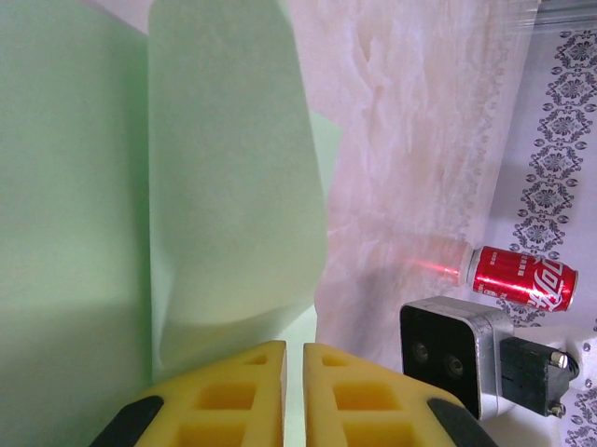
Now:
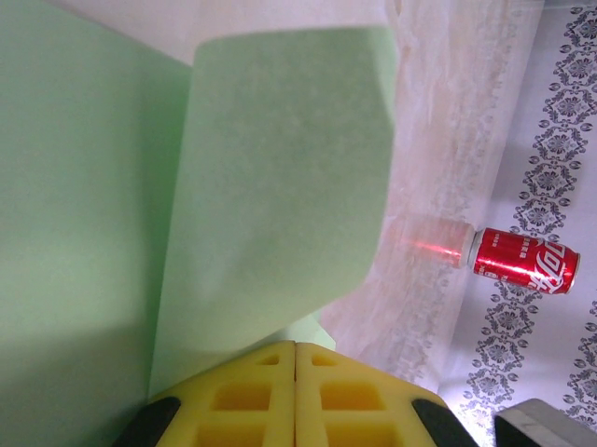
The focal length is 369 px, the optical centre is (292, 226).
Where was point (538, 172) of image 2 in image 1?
[536, 190]
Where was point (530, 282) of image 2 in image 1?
[529, 300]
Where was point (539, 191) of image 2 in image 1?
[537, 208]
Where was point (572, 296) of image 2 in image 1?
[572, 313]
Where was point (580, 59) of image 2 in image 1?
[571, 80]
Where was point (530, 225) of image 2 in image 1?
[529, 243]
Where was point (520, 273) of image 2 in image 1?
[519, 291]
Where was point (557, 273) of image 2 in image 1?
[555, 290]
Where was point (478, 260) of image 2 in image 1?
[476, 278]
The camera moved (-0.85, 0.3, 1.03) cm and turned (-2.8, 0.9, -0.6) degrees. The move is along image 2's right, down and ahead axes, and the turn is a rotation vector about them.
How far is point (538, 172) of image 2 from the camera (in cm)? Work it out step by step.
Match in image 1: (536, 190)
Lens distortion: small
With the camera's turn undone = (536, 190) rotated by (2.8, -0.9, 0.6) degrees = (530, 175)
Disparity in x = 530 - 538 = -8 px, too small to triangulate
Depth by eye: about 58.8 cm
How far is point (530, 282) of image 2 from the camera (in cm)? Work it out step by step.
Match in image 1: (529, 300)
Lens distortion: small
With the camera's turn undone = (529, 300) rotated by (2.8, -0.9, 0.6) degrees = (518, 283)
Disparity in x = 518 - 530 = -12 px
Pixels from centre = 518 - 292 = 226 px
Depth = (focal length * move right - pixels from centre * move ahead) / disparity = (369 * (-0.85) - 226 * 1.03) / (-12) = (-313.65 - 232.78) / (-12) = -546.43 / (-12) = 45.5 cm
